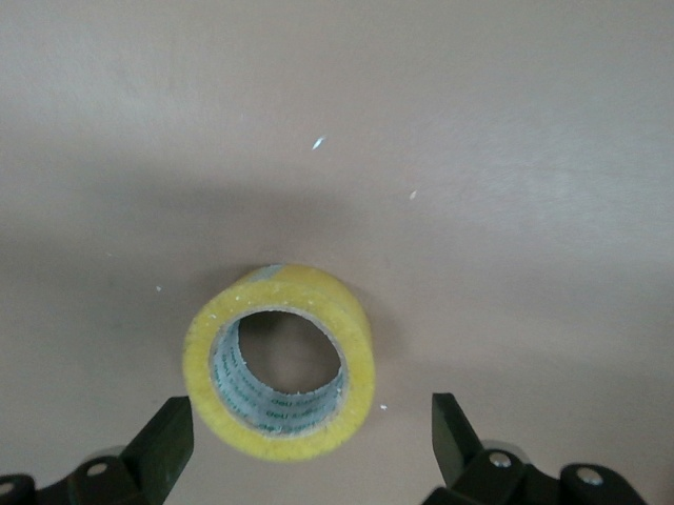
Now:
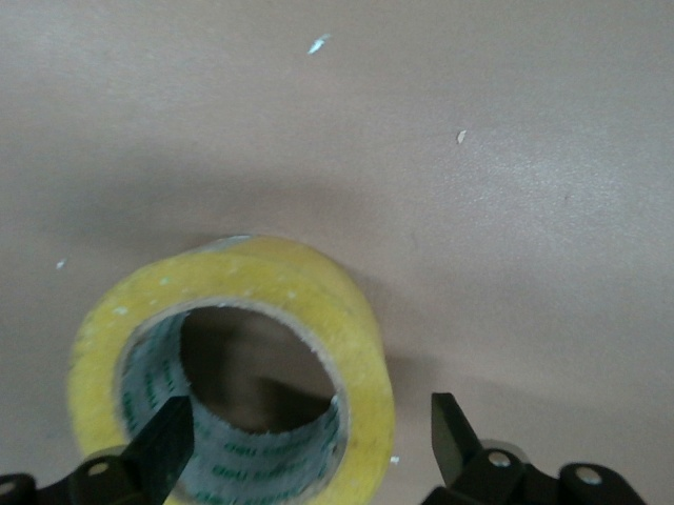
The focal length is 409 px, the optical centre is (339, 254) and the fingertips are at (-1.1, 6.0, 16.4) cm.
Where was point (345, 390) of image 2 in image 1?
[345, 357]
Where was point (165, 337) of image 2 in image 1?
[232, 331]
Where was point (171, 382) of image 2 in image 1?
[235, 360]
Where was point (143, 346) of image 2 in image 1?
[223, 337]
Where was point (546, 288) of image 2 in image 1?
[475, 289]
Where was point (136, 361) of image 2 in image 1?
[219, 346]
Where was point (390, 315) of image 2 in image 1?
[373, 310]
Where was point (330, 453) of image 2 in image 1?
[338, 397]
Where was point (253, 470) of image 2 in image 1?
[291, 413]
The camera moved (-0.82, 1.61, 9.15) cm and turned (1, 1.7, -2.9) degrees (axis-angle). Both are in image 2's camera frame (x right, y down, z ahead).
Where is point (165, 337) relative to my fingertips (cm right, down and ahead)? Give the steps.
Same point in image 1: (232, 331)
Lens distortion: small
Corrected for the turn = (232, 331) rotated by (-1, -1.7, 2.9) degrees = (215, 333)
Disparity in x = 215 - 165 = 50 px
Pixels from centre = 215 - 339 = -124 px
Depth = (focal length * move right - pixels from centre * move ahead) / disparity = (409 * (-0.82) - (-124) * 9.15) / 50 = (-335.38 - (-1134.6)) / 50 = 799.22 / 50 = 16.0 cm
Right of the camera = (x - centre x) * depth / focal length = (165 - 339) * 16.0 / 409 = -6.8 cm
Down from the camera = (y - centre y) * depth / focal length = (337 - 254) * 16.0 / 409 = 3.2 cm
From the fingertips = (right, down, depth) - fingertips = (-6.8, 3.2, 16.0) - (-1.1, 6.0, 16.4) = (-5.7, -2.8, -0.4) cm
Between the fingers? no
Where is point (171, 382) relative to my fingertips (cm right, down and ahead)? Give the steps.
Same point in image 1: (235, 360)
Lens distortion: small
Corrected for the turn = (235, 360) rotated by (-1, -1.7, 2.9) degrees = (216, 363)
Disparity in x = 216 - 171 = 45 px
Pixels from centre = 216 - 339 = -123 px
Depth = (focal length * move right - pixels from centre * move ahead) / disparity = (409 * (-0.82) - (-123) * 9.15) / 45 = (-335.38 - (-1125.45)) / 45 = 790.07 / 45 = 17.6 cm
Right of the camera = (x - centre x) * depth / focal length = (171 - 339) * 17.6 / 409 = -7.2 cm
Down from the camera = (y - centre y) * depth / focal length = (382 - 254) * 17.6 / 409 = 5.5 cm
From the fingertips = (right, down, depth) - fingertips = (-7.2, 5.5, 17.6) - (-1.1, 6.0, 16.4) = (-6.1, -0.5, 1.2) cm
Between the fingers? no
